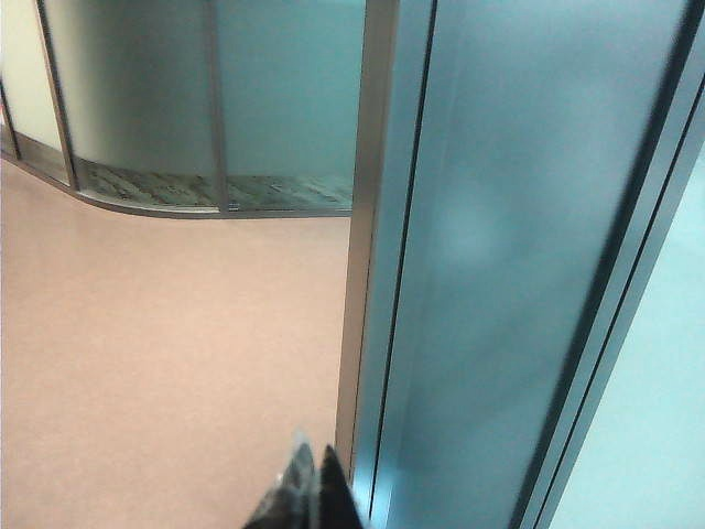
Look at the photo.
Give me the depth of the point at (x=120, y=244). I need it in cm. 251.3 cm.
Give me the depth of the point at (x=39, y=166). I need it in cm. 312.4 cm.
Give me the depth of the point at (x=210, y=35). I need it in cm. 251.1 cm.
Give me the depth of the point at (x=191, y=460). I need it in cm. 145.4 cm.
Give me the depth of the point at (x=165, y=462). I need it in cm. 144.2 cm.
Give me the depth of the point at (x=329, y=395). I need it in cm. 173.3 cm.
